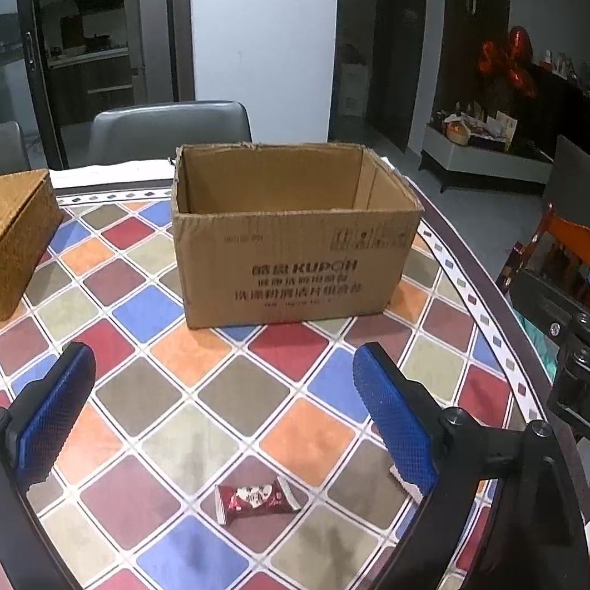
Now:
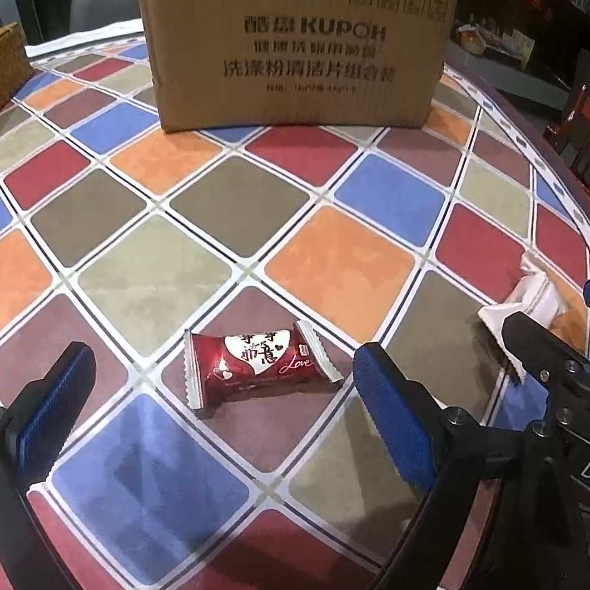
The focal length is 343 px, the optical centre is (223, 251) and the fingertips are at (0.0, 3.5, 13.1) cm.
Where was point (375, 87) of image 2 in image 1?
[346, 297]
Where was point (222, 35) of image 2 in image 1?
[235, 277]
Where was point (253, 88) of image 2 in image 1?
[255, 305]
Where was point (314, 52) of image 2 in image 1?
[301, 283]
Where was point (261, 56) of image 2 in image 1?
[262, 288]
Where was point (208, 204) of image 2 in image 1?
[223, 397]
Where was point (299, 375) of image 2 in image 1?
[277, 507]
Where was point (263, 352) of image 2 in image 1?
[257, 497]
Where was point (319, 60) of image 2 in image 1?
[304, 287]
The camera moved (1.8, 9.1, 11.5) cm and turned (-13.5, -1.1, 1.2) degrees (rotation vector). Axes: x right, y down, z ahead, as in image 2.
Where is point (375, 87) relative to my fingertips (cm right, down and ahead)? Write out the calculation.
Match in image 1: (346, 297)
Lens distortion: too large to triangulate
Depth by eye ≈ 22.5 cm
Right of the camera ≈ 11.8 cm
Down from the camera ≈ -12.7 cm
Offset = (right, down, depth) - fingertips = (11.8, -12.7, 22.5) - (0.0, 3.5, 13.1) = (11.8, -16.2, 9.4) cm
Is that point where the fingertips would close? no
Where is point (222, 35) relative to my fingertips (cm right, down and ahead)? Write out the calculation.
Match in image 1: (235, 277)
Lens distortion: too large to triangulate
Depth by eye ≈ 19.3 cm
Right of the camera ≈ -0.1 cm
Down from the camera ≈ -14.2 cm
Offset = (right, down, depth) - fingertips = (-0.1, -14.2, 19.3) - (0.0, 3.5, 13.1) = (-0.1, -17.7, 6.2) cm
Is that point where the fingertips would close? no
